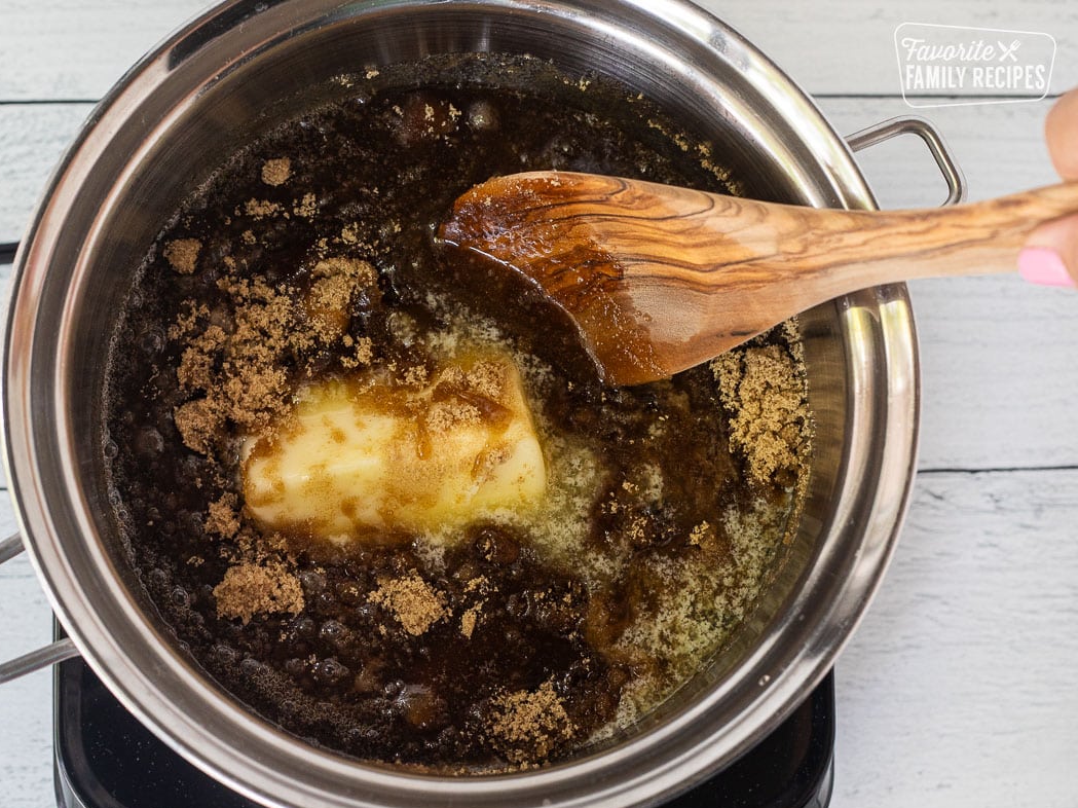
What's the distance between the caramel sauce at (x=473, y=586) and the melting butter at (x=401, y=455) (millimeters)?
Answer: 44 millimetres
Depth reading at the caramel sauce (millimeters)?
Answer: 352 millimetres
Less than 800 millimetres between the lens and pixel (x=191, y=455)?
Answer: yes
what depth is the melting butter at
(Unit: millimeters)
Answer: 348 millimetres
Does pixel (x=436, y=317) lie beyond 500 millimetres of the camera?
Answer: no
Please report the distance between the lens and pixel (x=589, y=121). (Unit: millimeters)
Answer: 370 millimetres
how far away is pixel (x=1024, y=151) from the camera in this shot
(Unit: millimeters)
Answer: 409 millimetres
